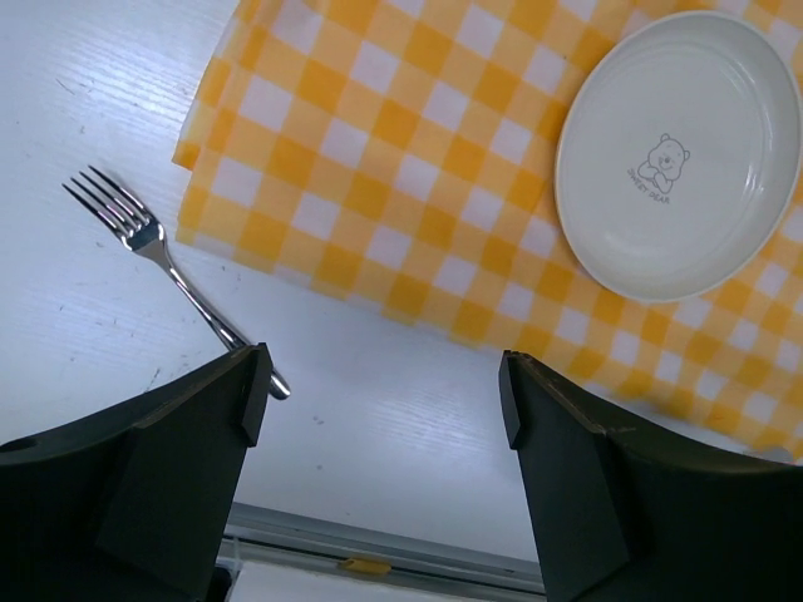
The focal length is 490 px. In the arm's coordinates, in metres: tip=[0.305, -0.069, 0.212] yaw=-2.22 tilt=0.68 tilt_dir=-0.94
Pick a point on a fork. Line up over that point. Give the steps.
Fork: pixel (163, 257)
Going straight down, the gripper lands at: (330, 266)
Gap right in the picture ~ -0.107 m
Gap up in the picture ~ 0.007 m
Picture right, in the arm's axes = (cos(yaw), sin(yaw)) = (cos(-2.22), sin(-2.22)) = (-0.605, -0.797)
Picture up, in the arm's axes = (-sin(yaw), cos(yaw)) = (0.797, -0.605)
Move = gap right * picture right + gap up * picture up = -0.107 * (-0.605, -0.797) + 0.007 * (0.797, -0.605) = (0.070, 0.081) m
Target = tip + move = (0.305, -0.069) + (0.070, 0.081) = (0.375, 0.012) m
Distance to move = sqrt(0.070**2 + 0.081**2) = 0.107 m
Lined up before the move (within 0.02 m)? 0.107 >= 0.02, so no
